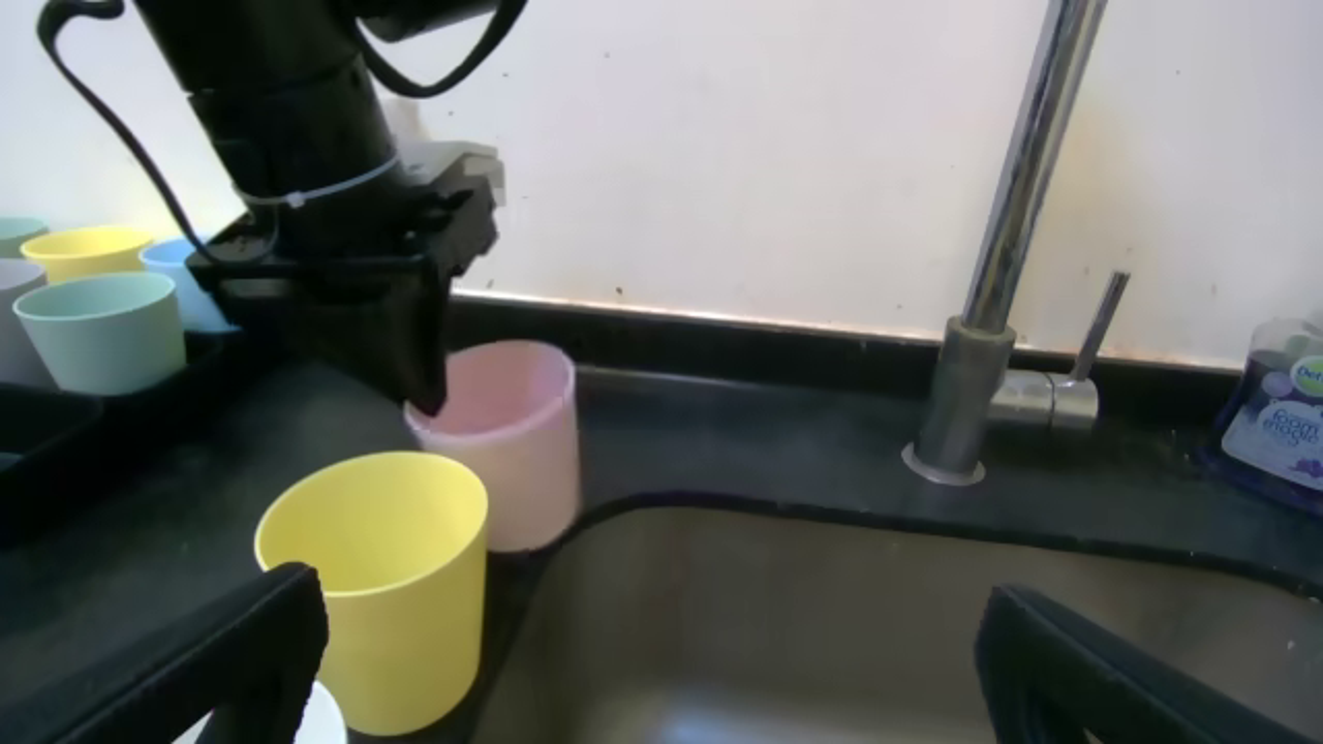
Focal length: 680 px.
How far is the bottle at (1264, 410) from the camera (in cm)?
43.1
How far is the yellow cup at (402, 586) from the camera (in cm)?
25.2
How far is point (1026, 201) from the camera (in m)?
0.341
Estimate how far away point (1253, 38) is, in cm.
38.7
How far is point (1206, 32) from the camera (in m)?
0.388
